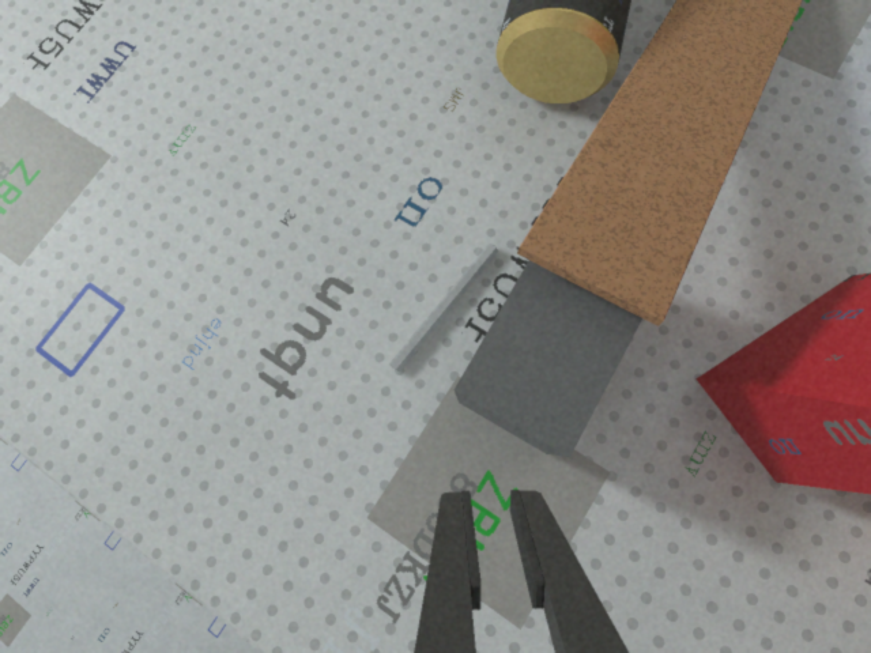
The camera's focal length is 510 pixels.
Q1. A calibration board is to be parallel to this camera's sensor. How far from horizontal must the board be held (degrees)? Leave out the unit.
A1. 14

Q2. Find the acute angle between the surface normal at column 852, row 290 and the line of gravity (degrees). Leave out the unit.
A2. 75

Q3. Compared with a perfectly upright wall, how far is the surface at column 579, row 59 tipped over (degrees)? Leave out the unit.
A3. 0

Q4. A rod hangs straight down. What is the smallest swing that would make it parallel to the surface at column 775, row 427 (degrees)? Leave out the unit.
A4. 0

